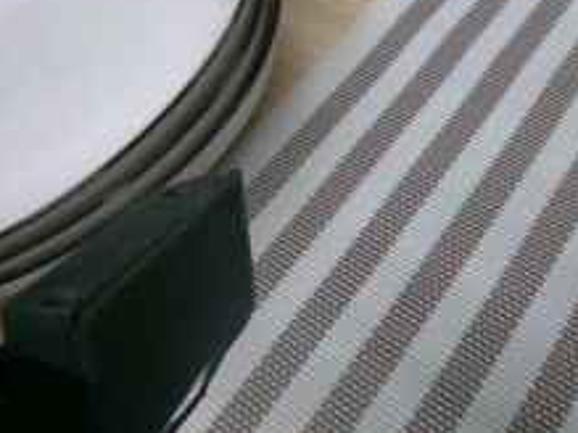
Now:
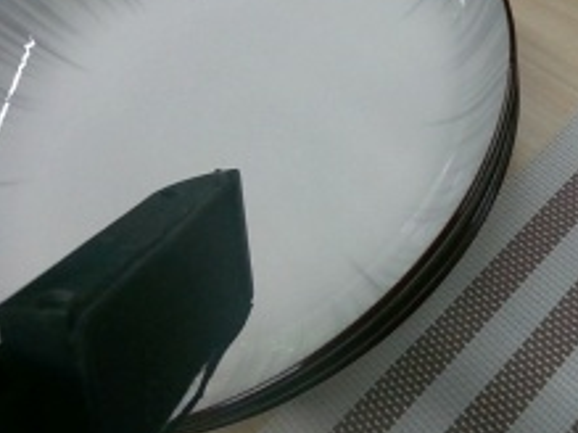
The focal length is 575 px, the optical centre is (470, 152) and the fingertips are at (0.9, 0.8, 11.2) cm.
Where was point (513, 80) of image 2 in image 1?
[275, 2]
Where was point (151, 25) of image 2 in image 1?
out of view
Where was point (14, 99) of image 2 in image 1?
out of view
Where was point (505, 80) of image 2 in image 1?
[267, 3]
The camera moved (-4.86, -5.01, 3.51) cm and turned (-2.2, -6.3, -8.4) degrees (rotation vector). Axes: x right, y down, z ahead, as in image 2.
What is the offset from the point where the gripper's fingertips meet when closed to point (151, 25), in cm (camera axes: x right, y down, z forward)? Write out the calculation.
In image 1: out of view, so can't triangulate
Estimated depth ≈ 21.9 cm
Right of the camera = (x - centre x) × depth / focal length = (151 - 470) × 21.9 / 575 = -12.1 cm
Down from the camera = (y - centre y) × depth / focal length = (25 - 152) × 21.9 / 575 = -4.8 cm
From the fingertips = (right, down, depth) - fingertips = (-12.1, -4.8, 21.9) - (0.9, 0.8, 11.2) = (-13.0, -5.6, 10.7) cm
Would the fingertips close on that exact spot? no
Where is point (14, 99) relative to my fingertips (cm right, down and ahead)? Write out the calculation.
In image 1: out of view, so can't triangulate
Estimated depth ≈ 20.0 cm
Right of the camera ≈ -16.0 cm
Down from the camera ≈ -1.9 cm
From the fingertips = (right, down, depth) - fingertips = (-16.0, -1.9, 20.0) - (0.9, 0.8, 11.2) = (-16.9, -2.7, 8.8) cm
Would the fingertips close on that exact spot? no
